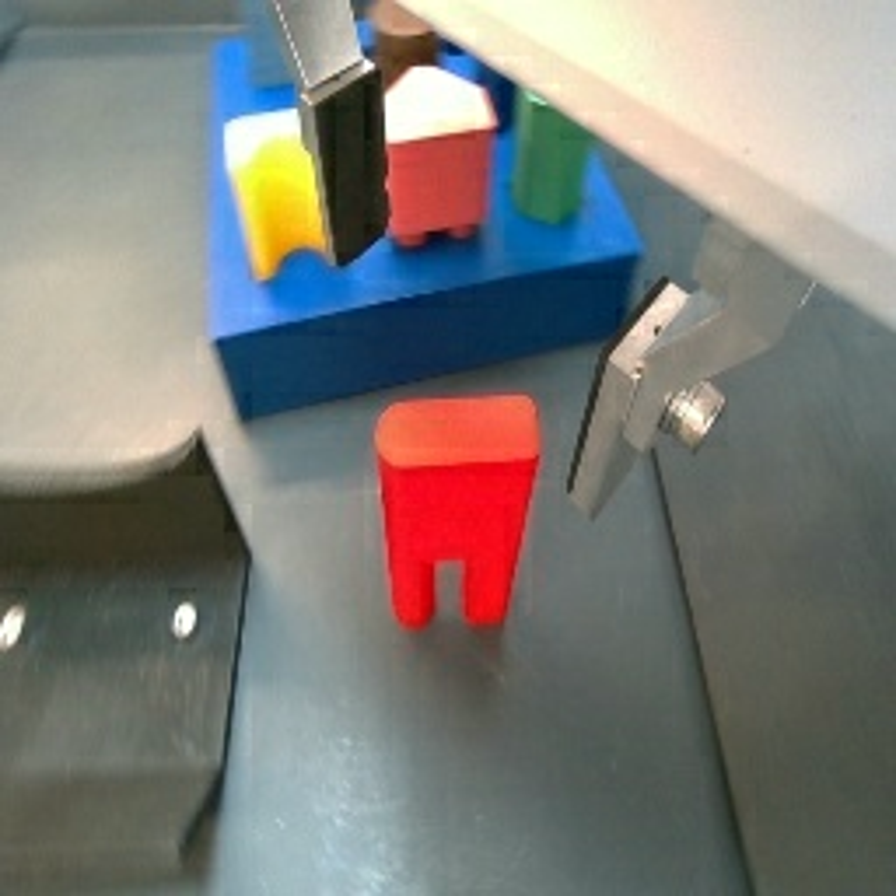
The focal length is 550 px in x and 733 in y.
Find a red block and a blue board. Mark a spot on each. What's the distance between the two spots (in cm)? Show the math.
Red block: pixel (456, 474), depth ≈ 17.4 cm
Blue board: pixel (309, 334), depth ≈ 27.6 cm
Offset in the image plane ≈ 8.6 cm
Depth offset = 27.6 − 17.4 = 10.2 cm
Distance = √(offset in the image plane² + depth offset²) = √(8.6² + 10.2²) = 13.3 cm
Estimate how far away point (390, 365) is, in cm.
30.3
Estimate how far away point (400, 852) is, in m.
0.21
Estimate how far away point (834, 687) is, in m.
0.20
